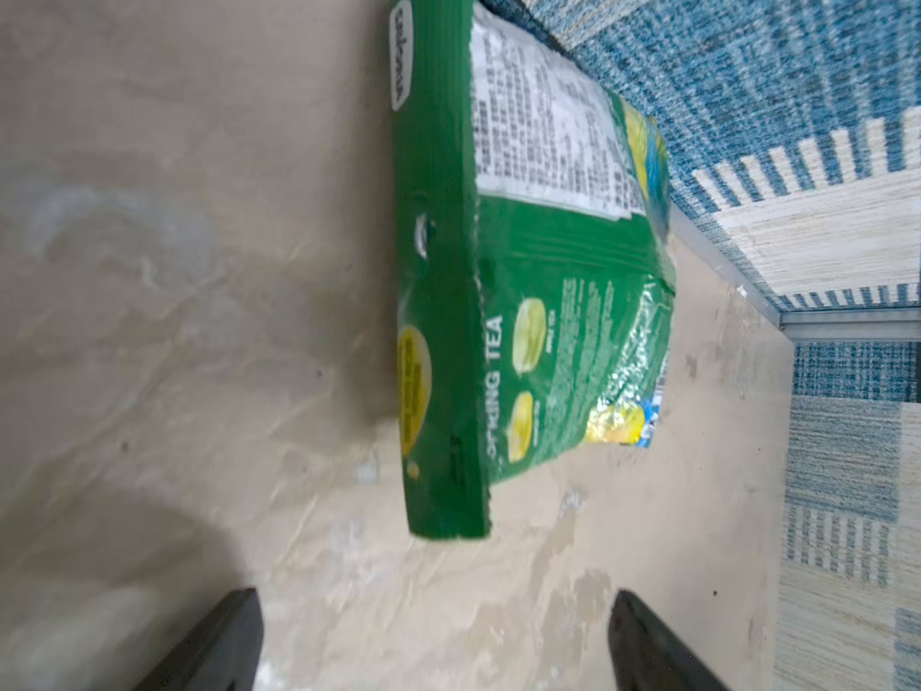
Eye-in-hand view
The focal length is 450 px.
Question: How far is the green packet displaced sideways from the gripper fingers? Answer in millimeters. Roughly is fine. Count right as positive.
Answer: 27

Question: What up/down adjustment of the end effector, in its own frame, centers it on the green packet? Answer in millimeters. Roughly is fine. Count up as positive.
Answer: 79

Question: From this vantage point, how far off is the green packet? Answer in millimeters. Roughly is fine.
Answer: 115

